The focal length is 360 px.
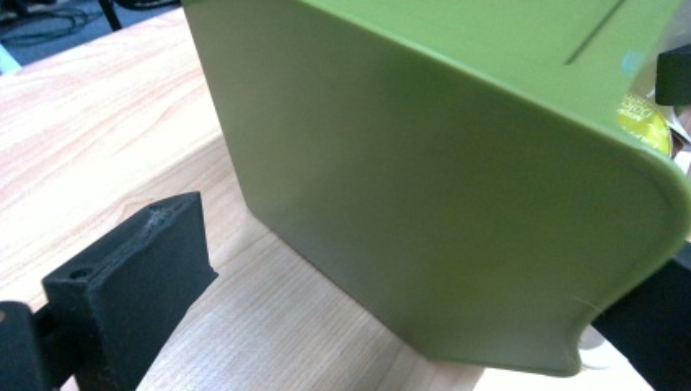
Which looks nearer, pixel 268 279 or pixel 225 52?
pixel 225 52

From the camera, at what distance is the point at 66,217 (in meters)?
0.192

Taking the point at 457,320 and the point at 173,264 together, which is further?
the point at 457,320

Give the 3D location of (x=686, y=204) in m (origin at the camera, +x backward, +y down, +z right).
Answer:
(-0.050, 0.001, 0.049)

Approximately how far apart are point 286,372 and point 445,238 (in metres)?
0.099

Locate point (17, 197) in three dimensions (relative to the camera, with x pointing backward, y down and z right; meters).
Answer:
(-0.199, 0.001, -0.186)

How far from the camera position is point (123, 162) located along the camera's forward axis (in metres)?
0.218

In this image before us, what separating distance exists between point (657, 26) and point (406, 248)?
0.077 meters

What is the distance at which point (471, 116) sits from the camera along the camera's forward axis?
0.213 ft

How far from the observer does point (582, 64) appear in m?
0.062

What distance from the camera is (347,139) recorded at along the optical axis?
9.5cm

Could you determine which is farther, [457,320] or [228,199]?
[228,199]

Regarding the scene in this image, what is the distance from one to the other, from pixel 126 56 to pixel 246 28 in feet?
0.841

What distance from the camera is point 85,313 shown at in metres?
0.055

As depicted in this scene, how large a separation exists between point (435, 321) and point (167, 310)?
8.7 centimetres

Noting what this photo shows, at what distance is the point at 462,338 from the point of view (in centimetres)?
11.8

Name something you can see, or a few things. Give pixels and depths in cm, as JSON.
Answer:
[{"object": "green side wall", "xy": [439, 178], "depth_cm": 8.0}]

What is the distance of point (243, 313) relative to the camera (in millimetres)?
163
